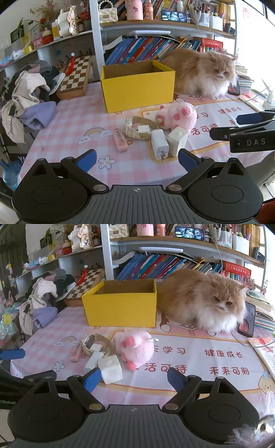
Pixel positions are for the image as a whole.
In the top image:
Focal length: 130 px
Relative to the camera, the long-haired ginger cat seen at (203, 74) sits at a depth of 431 mm.
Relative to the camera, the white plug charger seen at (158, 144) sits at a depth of 245 mm.
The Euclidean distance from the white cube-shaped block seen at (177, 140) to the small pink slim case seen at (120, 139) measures 132 mm.
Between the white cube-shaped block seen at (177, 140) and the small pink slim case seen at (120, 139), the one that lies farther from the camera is the small pink slim case.
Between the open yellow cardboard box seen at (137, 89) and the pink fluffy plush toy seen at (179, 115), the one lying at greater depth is the open yellow cardboard box.
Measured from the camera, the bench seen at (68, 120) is 398 mm away.
